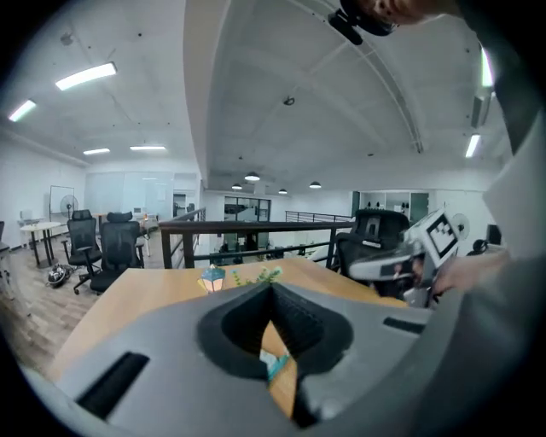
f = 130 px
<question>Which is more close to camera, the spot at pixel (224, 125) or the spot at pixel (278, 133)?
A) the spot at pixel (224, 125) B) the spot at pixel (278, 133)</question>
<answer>A</answer>
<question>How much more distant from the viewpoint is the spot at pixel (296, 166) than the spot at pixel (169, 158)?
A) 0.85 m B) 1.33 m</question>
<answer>B</answer>
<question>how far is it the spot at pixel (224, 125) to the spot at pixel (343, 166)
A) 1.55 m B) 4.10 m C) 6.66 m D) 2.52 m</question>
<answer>B</answer>
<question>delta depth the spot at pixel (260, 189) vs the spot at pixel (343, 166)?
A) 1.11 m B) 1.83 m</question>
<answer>B</answer>
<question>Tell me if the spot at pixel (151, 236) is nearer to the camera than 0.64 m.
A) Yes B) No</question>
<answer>B</answer>
